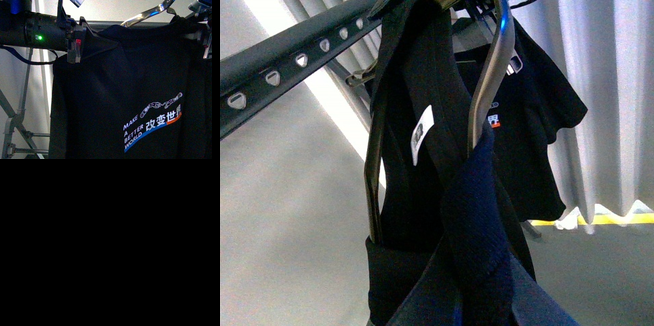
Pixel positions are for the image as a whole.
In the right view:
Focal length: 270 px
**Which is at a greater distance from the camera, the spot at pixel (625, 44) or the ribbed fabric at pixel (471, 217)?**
the spot at pixel (625, 44)

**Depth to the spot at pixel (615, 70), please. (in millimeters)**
1023 mm

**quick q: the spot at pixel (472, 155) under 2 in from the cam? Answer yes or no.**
no

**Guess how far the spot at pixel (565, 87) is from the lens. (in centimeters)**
72.7 cm

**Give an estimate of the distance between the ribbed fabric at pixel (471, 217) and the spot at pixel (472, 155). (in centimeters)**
1.6 cm

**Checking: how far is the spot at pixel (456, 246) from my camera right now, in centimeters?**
6.9 cm

